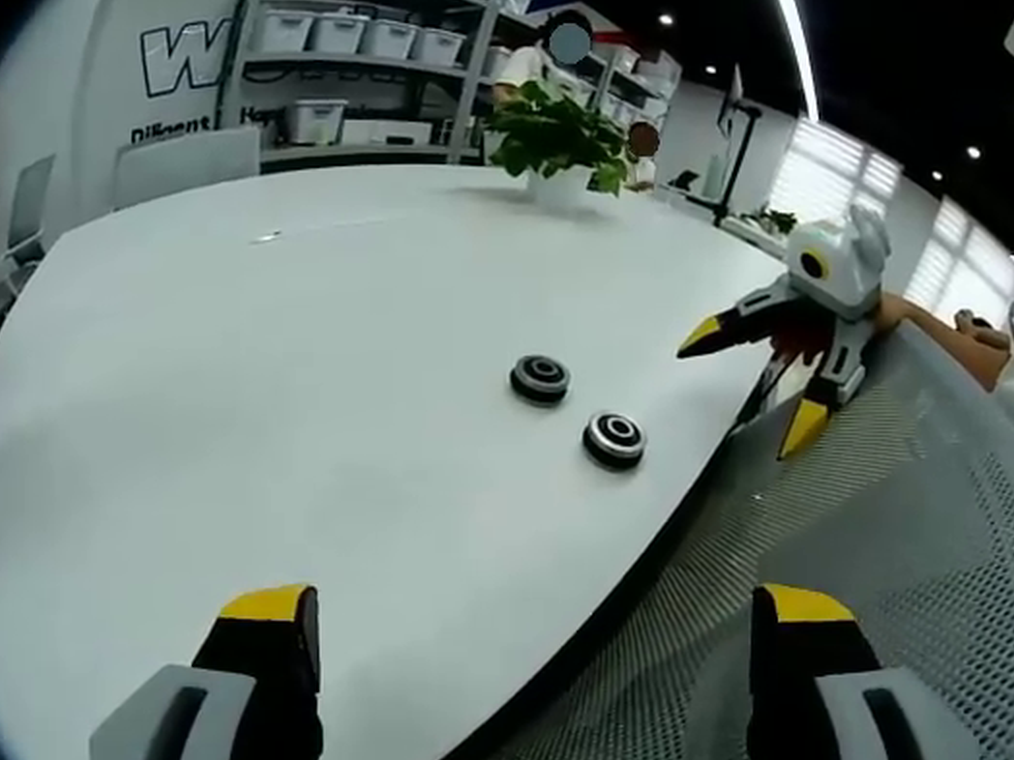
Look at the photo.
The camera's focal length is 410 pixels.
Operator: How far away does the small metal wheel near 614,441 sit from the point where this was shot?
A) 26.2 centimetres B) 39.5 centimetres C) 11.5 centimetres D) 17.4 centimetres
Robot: A
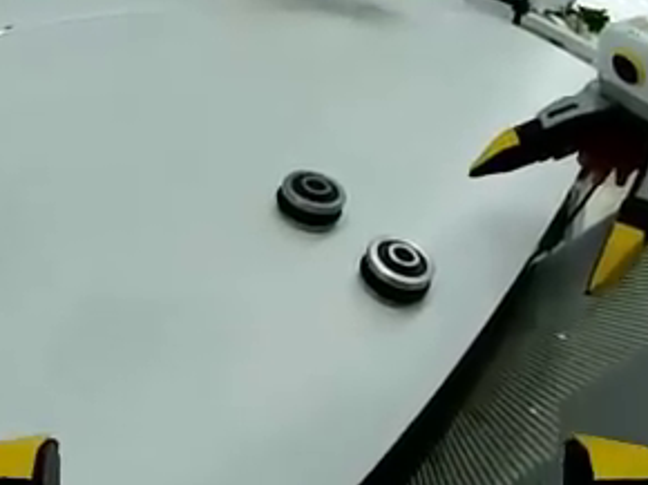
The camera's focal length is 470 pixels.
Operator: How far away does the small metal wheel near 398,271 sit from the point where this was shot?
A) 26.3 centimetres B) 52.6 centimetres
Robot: A
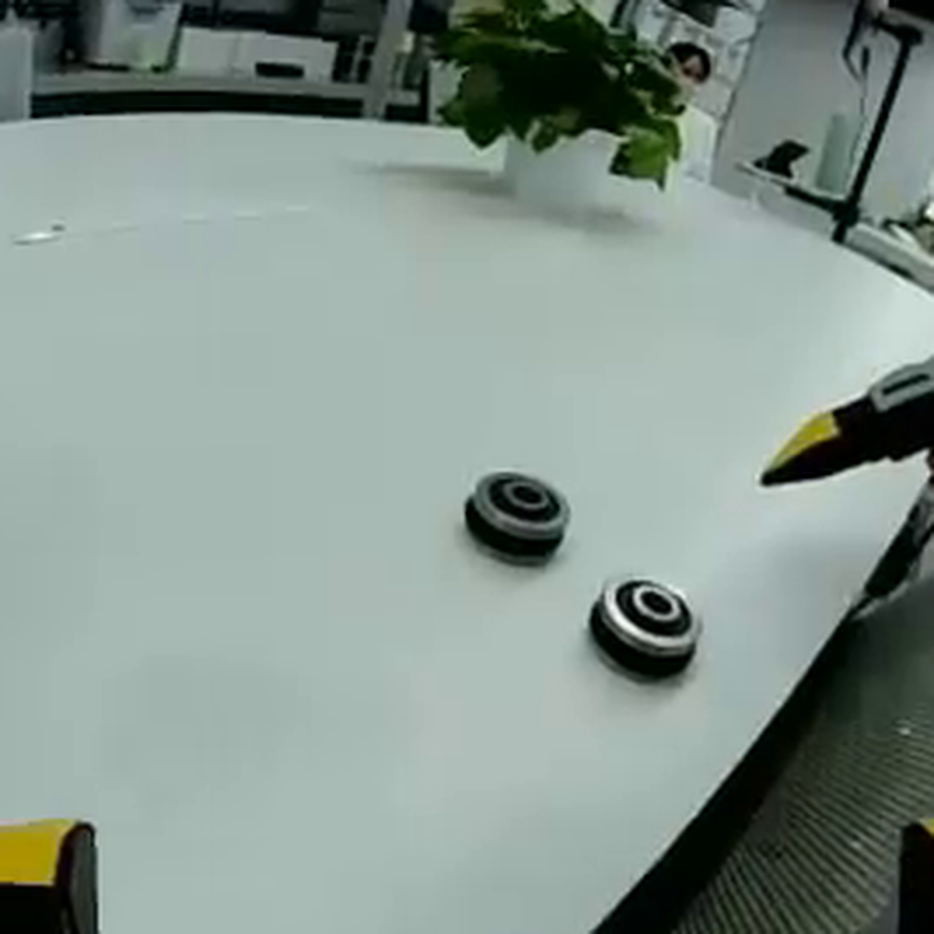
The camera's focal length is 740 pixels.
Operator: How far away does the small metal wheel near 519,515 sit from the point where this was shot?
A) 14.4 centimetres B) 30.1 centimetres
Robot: B
